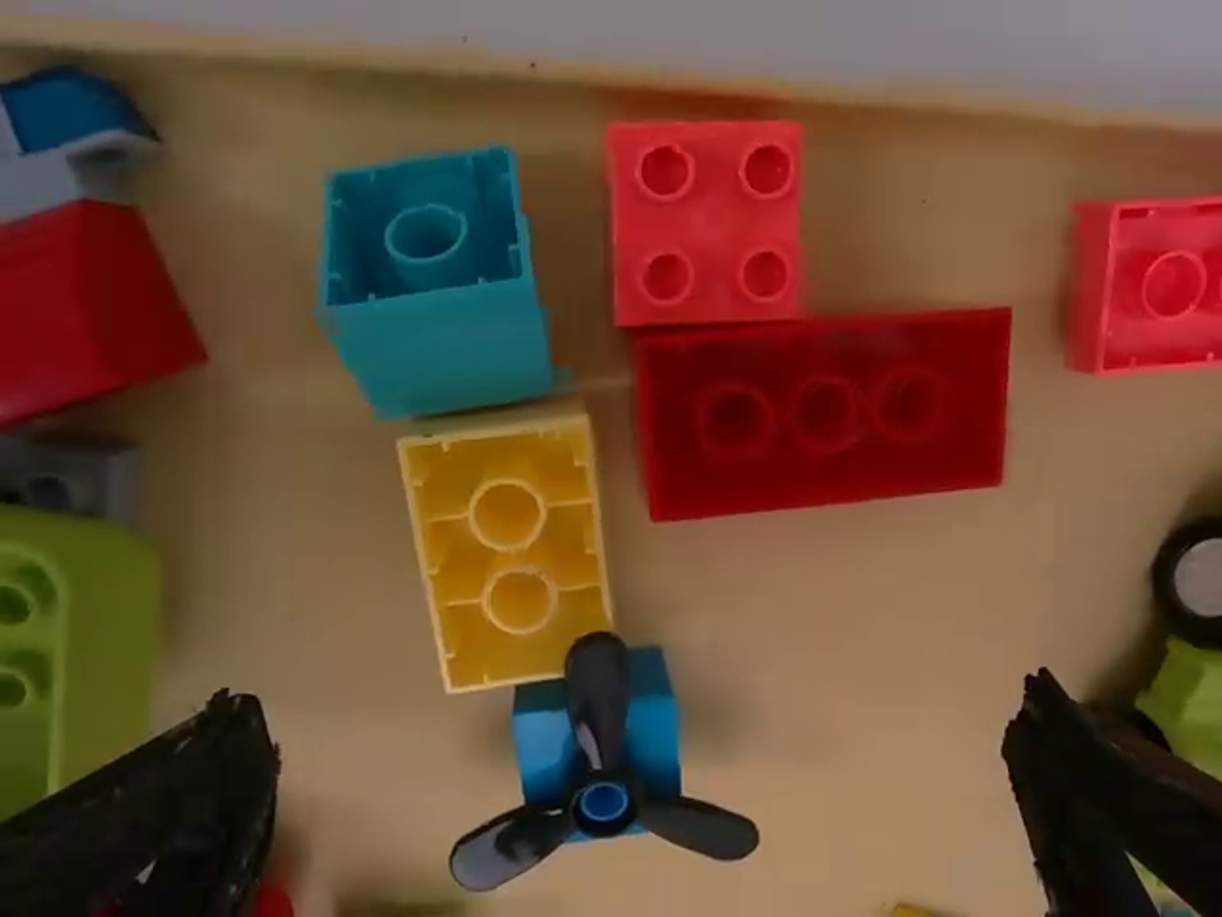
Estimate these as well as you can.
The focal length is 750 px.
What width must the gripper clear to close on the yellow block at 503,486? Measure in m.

0.033 metres

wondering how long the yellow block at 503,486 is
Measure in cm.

5.1 centimetres

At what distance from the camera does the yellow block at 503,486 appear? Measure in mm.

134 millimetres

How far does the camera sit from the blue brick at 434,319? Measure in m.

0.115 metres

